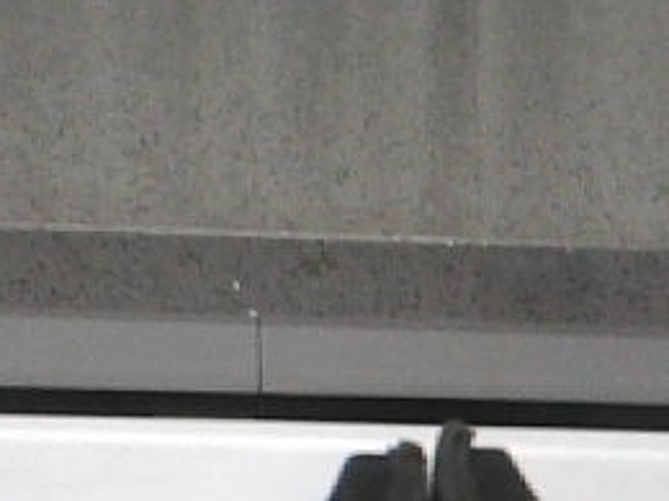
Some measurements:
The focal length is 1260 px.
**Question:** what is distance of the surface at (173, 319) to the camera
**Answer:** 22 in.

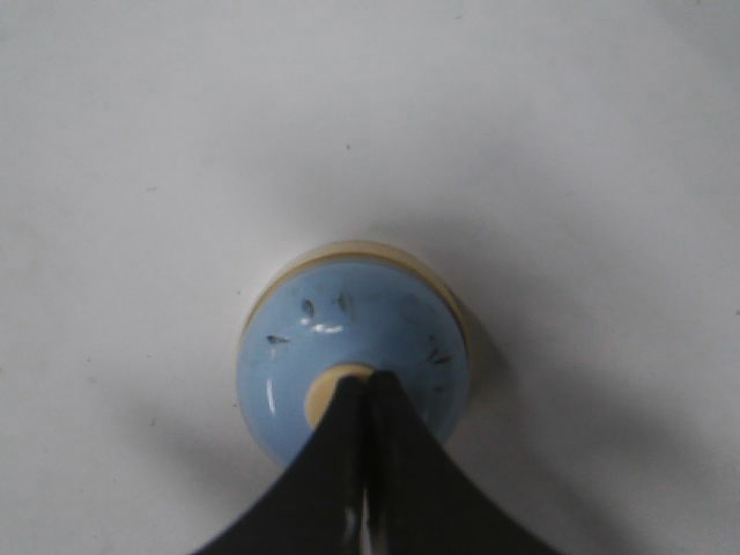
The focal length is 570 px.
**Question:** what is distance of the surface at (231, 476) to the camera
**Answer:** 7 in.

